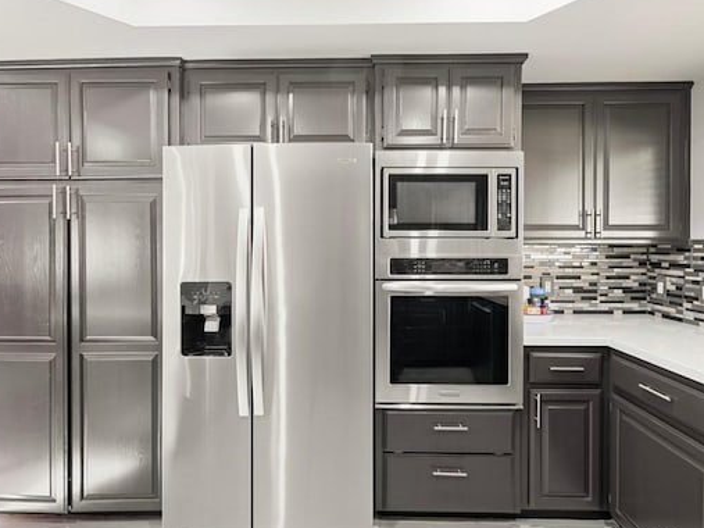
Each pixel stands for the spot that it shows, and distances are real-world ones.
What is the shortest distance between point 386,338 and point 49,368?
1.69m

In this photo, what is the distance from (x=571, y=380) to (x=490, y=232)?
32.6 inches

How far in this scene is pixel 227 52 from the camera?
2425 mm

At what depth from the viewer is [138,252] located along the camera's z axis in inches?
98.4

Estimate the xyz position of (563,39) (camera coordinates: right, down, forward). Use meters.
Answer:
(0.96, -1.02, 2.24)

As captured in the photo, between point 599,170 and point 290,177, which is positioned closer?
point 290,177

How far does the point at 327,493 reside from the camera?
227 centimetres

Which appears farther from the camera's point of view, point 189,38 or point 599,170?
point 599,170

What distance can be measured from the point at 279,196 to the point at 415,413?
4.02ft

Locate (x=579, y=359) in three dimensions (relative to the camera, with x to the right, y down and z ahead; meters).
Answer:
(1.11, 0.46, 2.43)

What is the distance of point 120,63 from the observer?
2.50 meters

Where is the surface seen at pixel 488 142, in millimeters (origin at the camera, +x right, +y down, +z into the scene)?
(678, -605, 2459)

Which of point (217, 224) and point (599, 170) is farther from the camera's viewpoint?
point (599, 170)

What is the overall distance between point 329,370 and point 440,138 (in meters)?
1.25

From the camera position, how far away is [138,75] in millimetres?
2501

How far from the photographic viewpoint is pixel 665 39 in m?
2.23

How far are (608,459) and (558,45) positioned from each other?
200cm

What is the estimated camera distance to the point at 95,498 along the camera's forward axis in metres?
2.52

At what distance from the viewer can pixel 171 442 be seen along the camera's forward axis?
7.52 feet

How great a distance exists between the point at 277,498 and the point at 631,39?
103 inches

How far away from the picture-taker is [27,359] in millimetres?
2538
